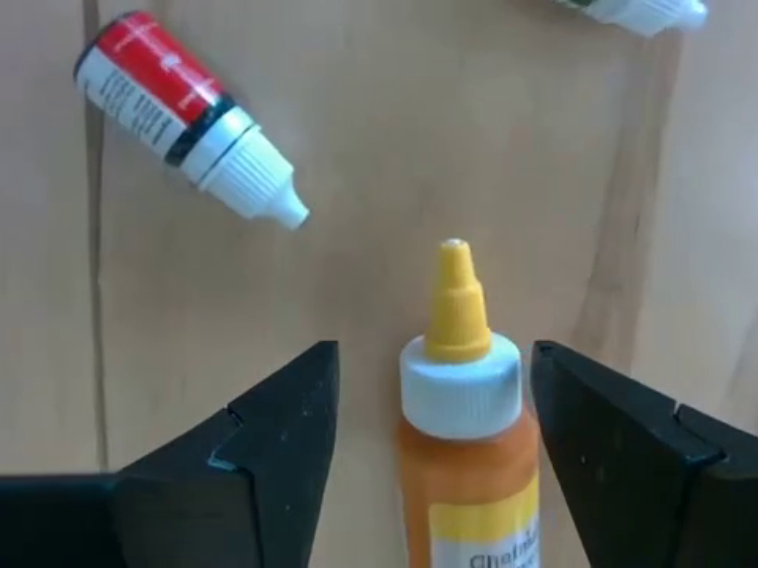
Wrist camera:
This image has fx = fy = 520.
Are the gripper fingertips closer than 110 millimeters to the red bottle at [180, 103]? yes
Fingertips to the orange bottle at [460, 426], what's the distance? about 12 millimeters
